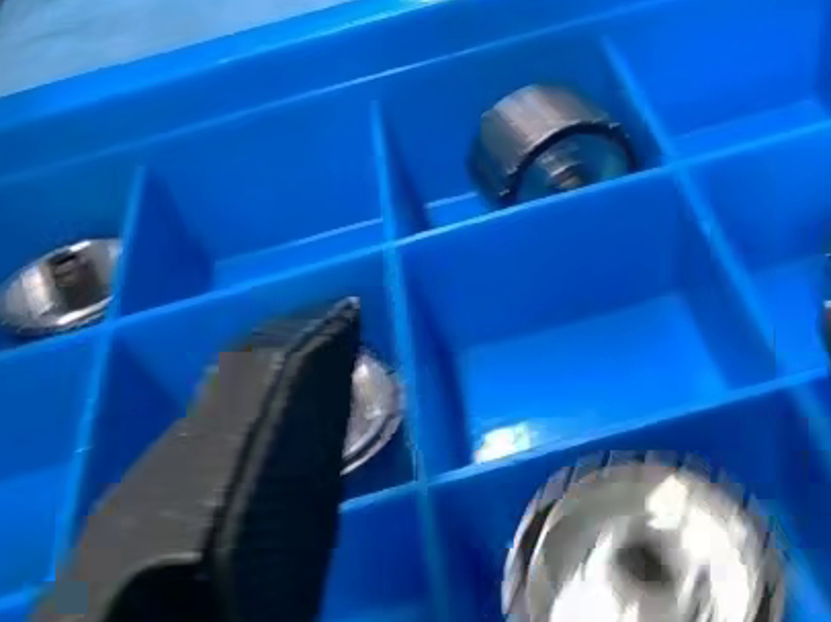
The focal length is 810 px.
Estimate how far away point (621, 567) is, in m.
0.107
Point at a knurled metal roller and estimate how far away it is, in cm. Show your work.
Location: (543, 142)
Edge pixels: (468, 159), (615, 121)
Span in pixels = √((615 - 468)² + (159 - 121)²) = 152 px
Real span ≈ 3.4 cm
Distance = focal length · real span / span in pixels = 810 · 3.4 / 152 = 18.1 cm
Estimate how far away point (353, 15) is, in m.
0.174
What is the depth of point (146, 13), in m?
0.336
